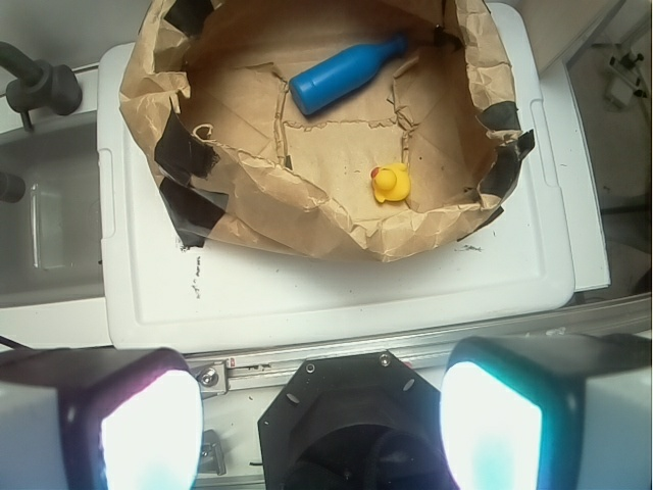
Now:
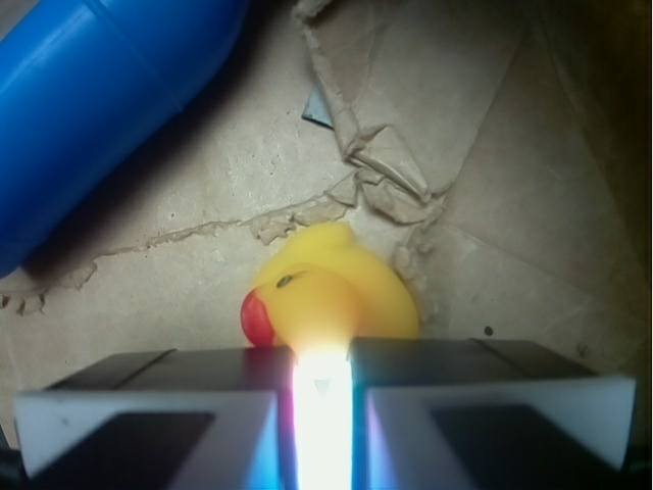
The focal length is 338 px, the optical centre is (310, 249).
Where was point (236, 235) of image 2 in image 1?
[364, 124]
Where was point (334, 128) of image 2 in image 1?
[394, 103]
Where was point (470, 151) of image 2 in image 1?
[426, 116]
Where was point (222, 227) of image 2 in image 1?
[361, 121]
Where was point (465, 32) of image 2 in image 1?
[433, 86]
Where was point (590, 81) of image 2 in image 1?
[463, 105]
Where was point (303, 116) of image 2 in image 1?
[386, 99]
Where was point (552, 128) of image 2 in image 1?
[448, 115]
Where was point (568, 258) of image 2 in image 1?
[443, 146]
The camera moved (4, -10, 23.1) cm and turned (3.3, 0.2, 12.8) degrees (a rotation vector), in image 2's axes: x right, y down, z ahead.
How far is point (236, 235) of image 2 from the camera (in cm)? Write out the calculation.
In image 1: (364, 124)
Lens distortion: small
Corrected for the turn = (364, 124) rotated by (-3.3, -0.2, -12.8) degrees = (335, 137)
Disparity in x = 335 - 236 = 99 px
Pixels from centre = 335 - 310 = 25 px
Depth = (focal length * move right - pixels from centre * move ahead) / disparity = (338 * 4 - 25 * 23.1) / 99 = (1352 - 577.5) / 99 = 774.5 / 99 = 7.8 cm
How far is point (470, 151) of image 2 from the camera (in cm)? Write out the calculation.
In image 1: (426, 116)
Lens distortion: small
Corrected for the turn = (426, 116) rotated by (-3.3, -0.2, -12.8) degrees = (393, 116)
Disparity in x = 393 - 470 = -77 px
Pixels from centre = 393 - 310 = 83 px
Depth = (focal length * move right - pixels from centre * move ahead) / disparity = (338 * 4 - 83 * 23.1) / (-77) = (1352 - 1917.3) / (-77) = -565.3 / (-77) = 7.3 cm
